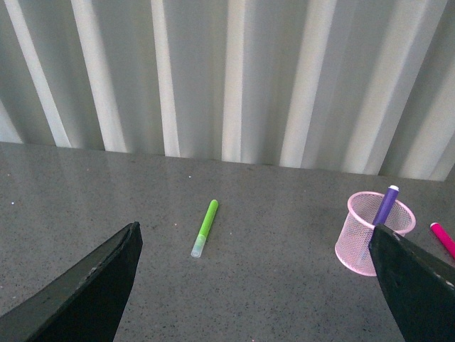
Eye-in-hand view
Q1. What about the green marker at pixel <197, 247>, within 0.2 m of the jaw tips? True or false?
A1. False.

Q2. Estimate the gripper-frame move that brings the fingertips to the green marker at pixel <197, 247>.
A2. Left 0.055 m; down 0.251 m; forward 0.251 m.

